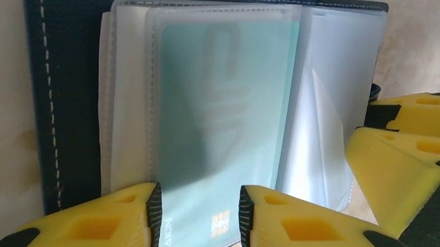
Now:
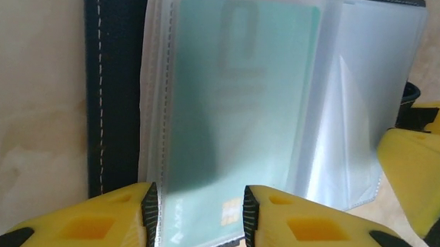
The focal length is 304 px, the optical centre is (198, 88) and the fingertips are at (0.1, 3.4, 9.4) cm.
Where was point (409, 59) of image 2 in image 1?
[373, 63]
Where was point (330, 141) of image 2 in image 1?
[307, 150]
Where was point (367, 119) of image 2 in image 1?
[341, 128]
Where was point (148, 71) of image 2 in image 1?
[107, 104]
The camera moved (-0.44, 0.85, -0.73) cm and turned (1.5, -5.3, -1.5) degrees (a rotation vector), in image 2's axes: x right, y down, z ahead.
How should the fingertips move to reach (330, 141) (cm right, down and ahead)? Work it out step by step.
In image 1: (307, 150)
Lens distortion: small
With the camera's turn undone = (307, 150) rotated by (-1.5, 5.3, 1.5) degrees = (339, 164)
Parallax in y = 164 - 141 = 23 px
Pixels from centre = 164 - 88 = 76 px
Depth = (focal length * move down - pixels from centre * move ahead) / parallax = (304 * 0.85 - 76 * (-0.73)) / 23 = (258.4 - (-55.48)) / 23 = 313.88 / 23 = 13.6 cm
Right of the camera = (x - centre x) * depth / focal length = (330 - 198) * 13.6 / 304 = 5.9 cm
Down from the camera = (y - centre y) * depth / focal length = (141 - 88) * 13.6 / 304 = 2.4 cm
From the fingertips = (right, down, depth) - fingertips = (5.9, 2.4, 13.6) - (0.1, 3.4, 9.4) = (5.8, -1.0, 4.2) cm
Between the fingers? no
